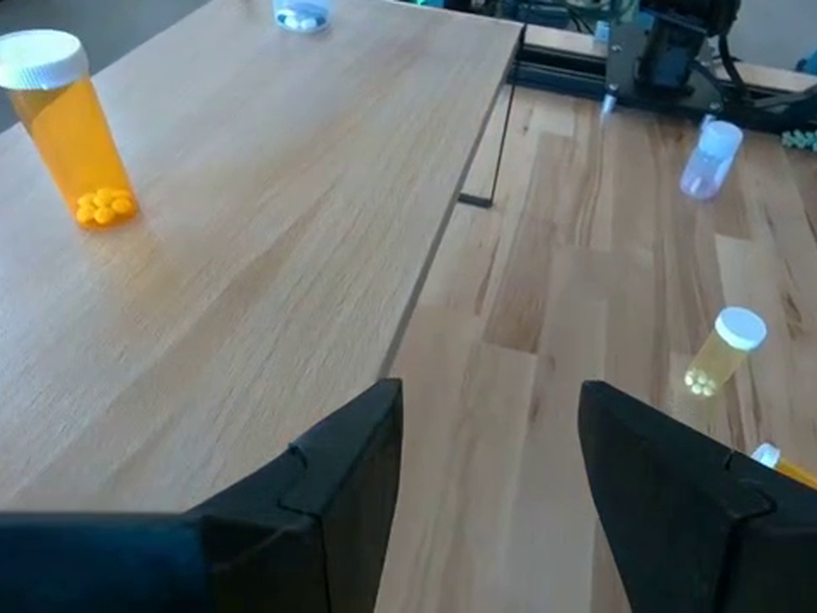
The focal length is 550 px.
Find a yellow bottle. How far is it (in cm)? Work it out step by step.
Location: (741, 331)
Opposite edges: (708, 338), (738, 366)
Apparent size = sqrt((738 - 708)**2 + (366 - 338)**2) = 41 px
Real size ~ 2.4 cm
Depth = focal length * real size / apparent size = 550 * 2.4 / 41 = 32.2 cm
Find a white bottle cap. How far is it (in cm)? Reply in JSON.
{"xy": [33, 58], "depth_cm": 16.0}
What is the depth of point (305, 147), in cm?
24.9
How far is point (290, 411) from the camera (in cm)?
16.1
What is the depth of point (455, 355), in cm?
36.3
